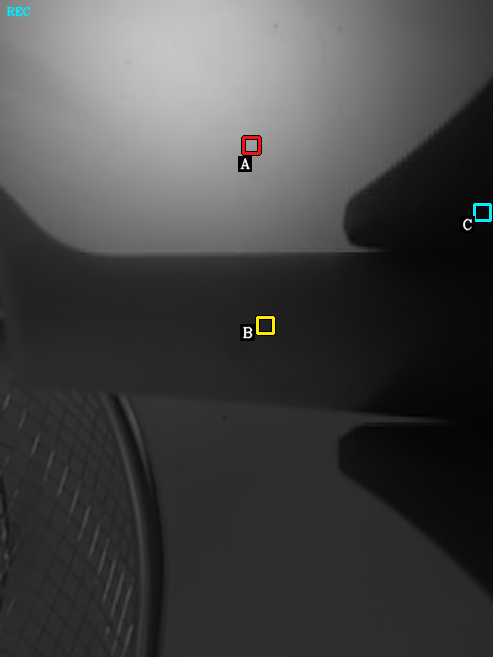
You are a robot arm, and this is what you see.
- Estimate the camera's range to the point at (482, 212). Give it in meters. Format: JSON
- {"answer_m": 0.087}
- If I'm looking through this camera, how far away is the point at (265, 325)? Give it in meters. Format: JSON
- {"answer_m": 0.109}
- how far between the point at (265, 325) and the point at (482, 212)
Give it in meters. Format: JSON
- {"answer_m": 0.031}
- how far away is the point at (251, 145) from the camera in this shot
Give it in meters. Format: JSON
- {"answer_m": 0.270}
